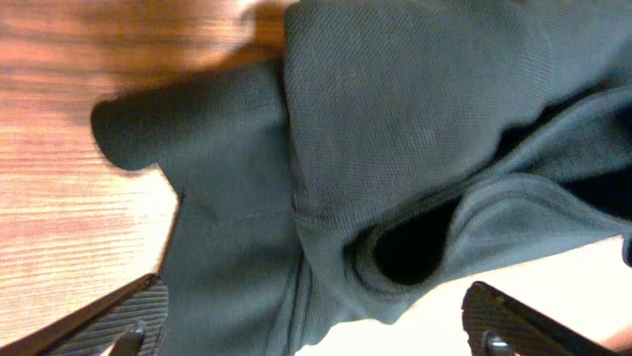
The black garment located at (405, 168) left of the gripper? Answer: No.
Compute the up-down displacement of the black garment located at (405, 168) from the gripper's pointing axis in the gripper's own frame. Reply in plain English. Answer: 3.9 centimeters up relative to the gripper axis.
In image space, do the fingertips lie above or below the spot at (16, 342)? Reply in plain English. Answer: In the photo, the fingertips are above the spot at (16, 342).
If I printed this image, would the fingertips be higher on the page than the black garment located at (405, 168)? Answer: No.
